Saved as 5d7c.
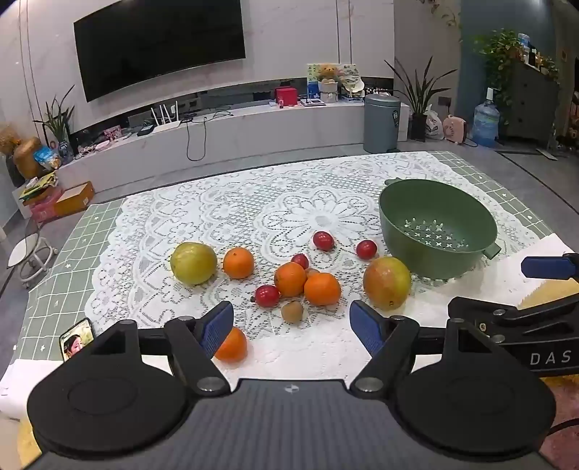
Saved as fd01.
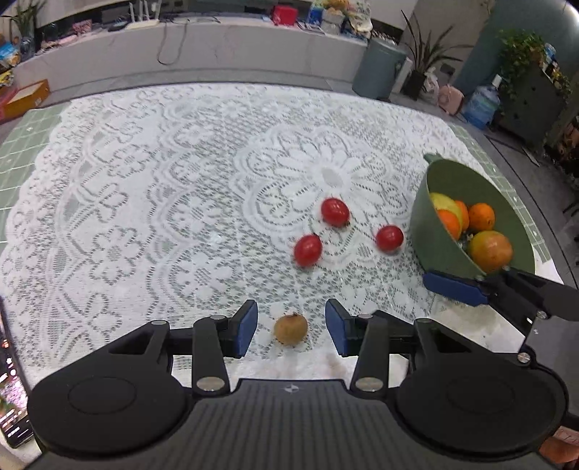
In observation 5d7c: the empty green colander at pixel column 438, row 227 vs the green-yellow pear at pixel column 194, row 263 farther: The empty green colander.
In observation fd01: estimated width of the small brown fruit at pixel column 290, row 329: 0.029 m.
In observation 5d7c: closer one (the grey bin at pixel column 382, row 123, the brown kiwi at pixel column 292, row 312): The brown kiwi.
